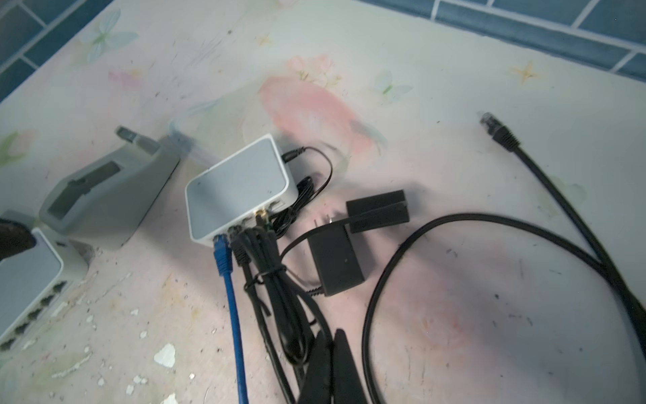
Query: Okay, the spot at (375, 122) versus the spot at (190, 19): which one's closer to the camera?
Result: The spot at (375, 122).
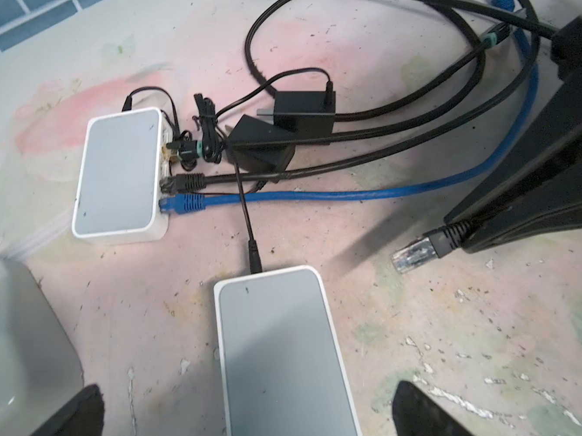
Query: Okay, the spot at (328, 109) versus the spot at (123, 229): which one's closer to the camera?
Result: The spot at (123, 229).
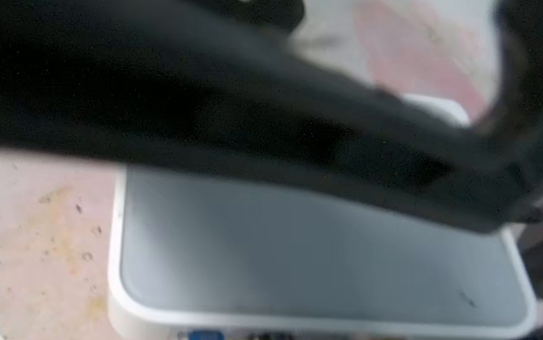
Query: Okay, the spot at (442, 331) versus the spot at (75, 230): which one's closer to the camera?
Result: The spot at (442, 331).
